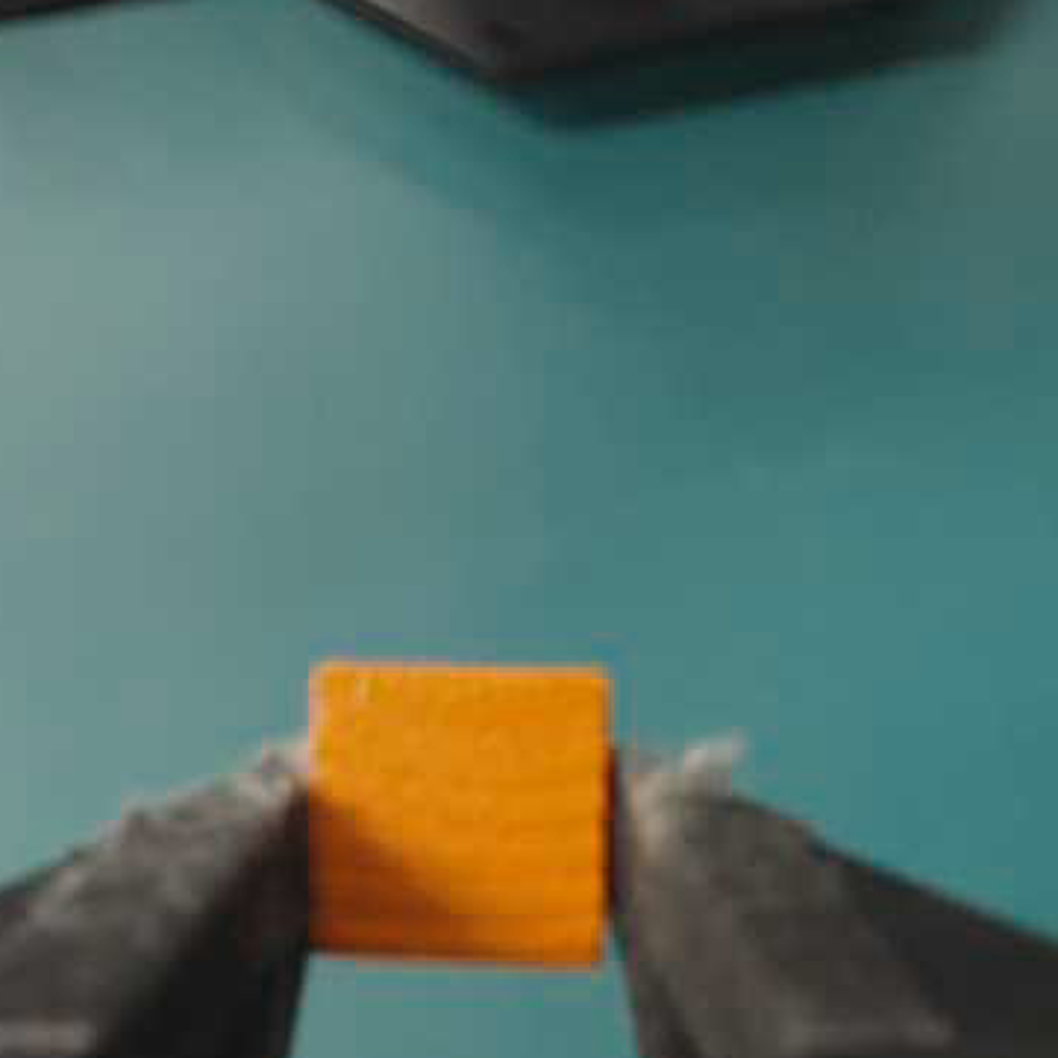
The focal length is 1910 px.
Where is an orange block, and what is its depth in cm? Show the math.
Position in the image: (459, 780)
Edges: (309, 810), (606, 817)
Size in pixels = √((606 − 309)² + (817 − 810)²) = 297 px
Real size ≈ 2.2 cm
Distance from the camera = focal length × real size ÷ size in pixels = 1910 × 2.2 ÷ 297 = 14.1 cm
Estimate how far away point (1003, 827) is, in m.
0.345
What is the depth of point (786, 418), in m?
0.366
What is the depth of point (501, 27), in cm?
34.4
